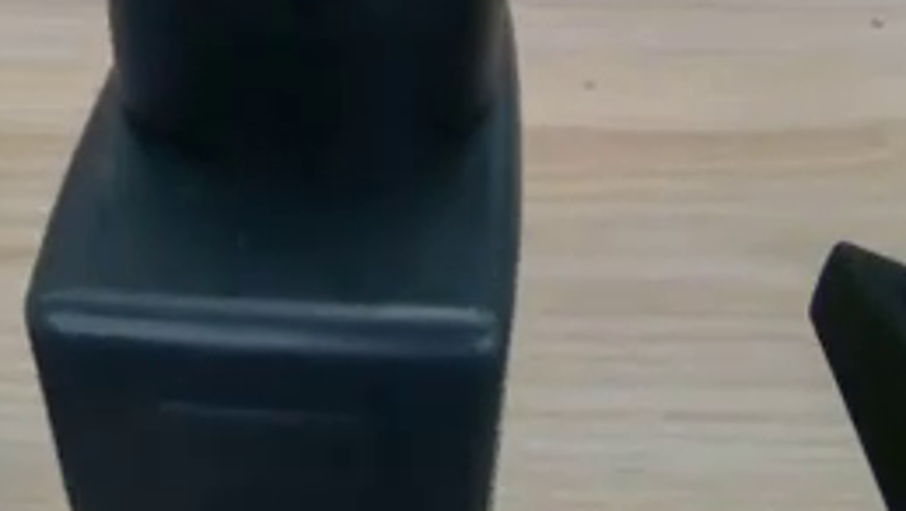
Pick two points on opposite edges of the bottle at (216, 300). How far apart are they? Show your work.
True size ~ 3.2 cm
Opposite edges: (29, 297), (512, 307)
Size in pixels = sqrt((512 - 29)**2 + (307 - 297)**2) = 483 px
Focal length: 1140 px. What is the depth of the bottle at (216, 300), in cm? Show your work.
Depth = focal length * true size / size in pixels = 1140 * 3.2 / 483 = 7.6 cm
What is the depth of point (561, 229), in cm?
25.8
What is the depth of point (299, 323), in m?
0.074
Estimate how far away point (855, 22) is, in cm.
32.3
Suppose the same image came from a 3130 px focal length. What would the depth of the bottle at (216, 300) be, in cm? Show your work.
Depth = focal length * true size / size in pixels = 3130 * 3.2 / 483 = 20.7 cm
